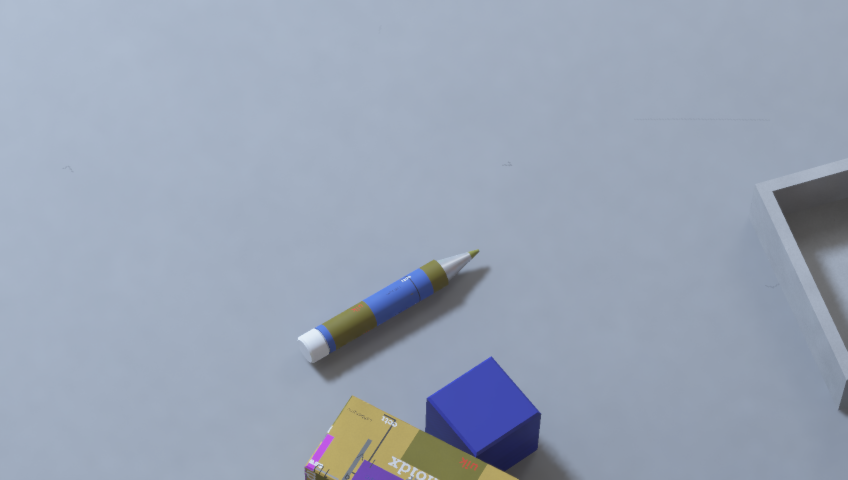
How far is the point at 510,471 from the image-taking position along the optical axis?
4.922 feet

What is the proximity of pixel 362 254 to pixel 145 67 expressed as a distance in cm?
16.3

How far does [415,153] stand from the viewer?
1.597 meters

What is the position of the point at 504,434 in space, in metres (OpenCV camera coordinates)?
(0.039, 0.093, 1.466)

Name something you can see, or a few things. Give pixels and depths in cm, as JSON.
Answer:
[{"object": "marker", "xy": [381, 306], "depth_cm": 153.2}]

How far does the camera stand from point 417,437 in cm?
146.4

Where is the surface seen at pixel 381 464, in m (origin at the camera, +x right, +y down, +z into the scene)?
(-0.020, 0.107, 1.456)

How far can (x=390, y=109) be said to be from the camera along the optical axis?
5.287 feet

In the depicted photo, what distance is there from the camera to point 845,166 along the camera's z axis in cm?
156.0

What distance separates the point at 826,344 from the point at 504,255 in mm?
172

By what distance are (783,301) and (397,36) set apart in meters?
0.255

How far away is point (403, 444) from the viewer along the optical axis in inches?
57.54

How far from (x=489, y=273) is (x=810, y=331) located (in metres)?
0.165

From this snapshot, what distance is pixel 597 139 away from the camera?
1.604 meters

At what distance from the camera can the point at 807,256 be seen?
156.5 centimetres

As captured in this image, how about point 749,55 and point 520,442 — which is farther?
point 749,55

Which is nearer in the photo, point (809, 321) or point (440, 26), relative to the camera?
point (809, 321)
